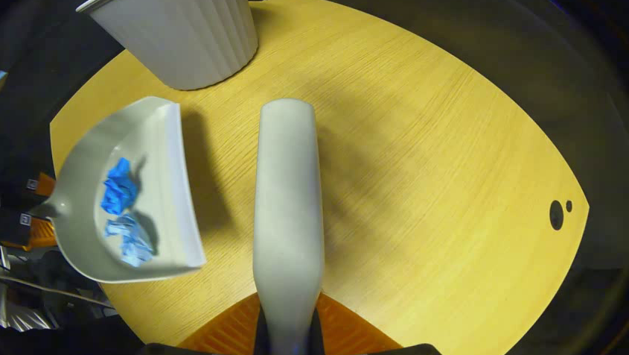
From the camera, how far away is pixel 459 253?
185mm

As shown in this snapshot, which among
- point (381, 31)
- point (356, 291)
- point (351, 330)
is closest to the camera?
point (351, 330)

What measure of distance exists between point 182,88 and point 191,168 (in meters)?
0.117

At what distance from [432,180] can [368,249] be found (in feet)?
0.303

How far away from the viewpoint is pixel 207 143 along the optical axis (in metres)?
0.220

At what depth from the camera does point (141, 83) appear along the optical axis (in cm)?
24.5

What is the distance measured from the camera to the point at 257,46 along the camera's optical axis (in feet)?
0.799

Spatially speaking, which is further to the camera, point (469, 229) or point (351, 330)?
point (469, 229)

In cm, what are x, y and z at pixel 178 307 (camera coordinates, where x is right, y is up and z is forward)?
(-13.6, -15.1, 18.0)

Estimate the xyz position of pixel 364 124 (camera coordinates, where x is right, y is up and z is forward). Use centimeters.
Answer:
(4.8, 5.8, 22.0)

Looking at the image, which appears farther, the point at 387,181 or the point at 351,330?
the point at 387,181

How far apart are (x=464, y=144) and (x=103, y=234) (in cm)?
42.3

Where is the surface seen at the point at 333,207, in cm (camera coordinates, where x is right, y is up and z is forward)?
(1.6, -2.9, 20.2)

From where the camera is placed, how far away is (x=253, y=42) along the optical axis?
8.94 inches

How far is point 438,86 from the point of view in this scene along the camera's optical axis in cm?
23.4

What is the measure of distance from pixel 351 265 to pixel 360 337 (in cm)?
11.1

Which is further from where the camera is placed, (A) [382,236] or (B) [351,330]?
(A) [382,236]

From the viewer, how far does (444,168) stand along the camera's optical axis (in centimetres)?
20.5

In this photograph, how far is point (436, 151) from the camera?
21.0 centimetres

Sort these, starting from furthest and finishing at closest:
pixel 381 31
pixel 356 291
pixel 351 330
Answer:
pixel 381 31, pixel 356 291, pixel 351 330

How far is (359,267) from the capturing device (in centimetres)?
18.8

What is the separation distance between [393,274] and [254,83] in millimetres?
255

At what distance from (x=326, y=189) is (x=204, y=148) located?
129mm
